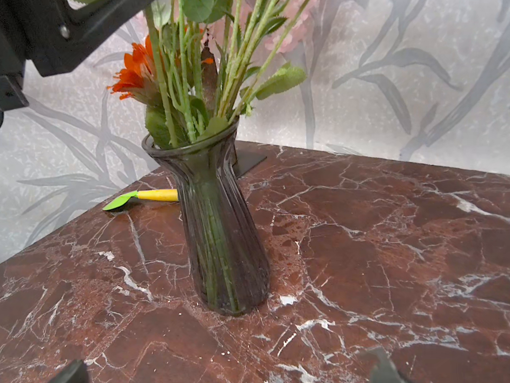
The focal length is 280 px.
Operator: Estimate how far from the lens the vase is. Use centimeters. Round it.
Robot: 29 cm from the camera.
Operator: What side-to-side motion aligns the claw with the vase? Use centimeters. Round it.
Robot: Around 1 cm to the left.
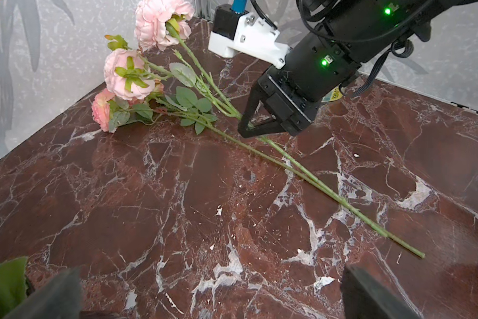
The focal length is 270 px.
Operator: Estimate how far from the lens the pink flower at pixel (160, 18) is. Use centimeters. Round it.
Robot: 33 cm from the camera.
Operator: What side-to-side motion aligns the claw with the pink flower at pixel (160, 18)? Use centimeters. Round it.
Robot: Around 6 cm to the left.
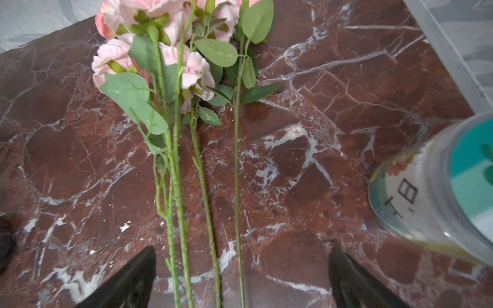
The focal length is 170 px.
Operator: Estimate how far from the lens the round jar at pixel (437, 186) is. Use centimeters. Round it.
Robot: 10 cm from the camera.
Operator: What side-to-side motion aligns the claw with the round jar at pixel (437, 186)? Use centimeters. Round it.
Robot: Around 12 cm to the right.
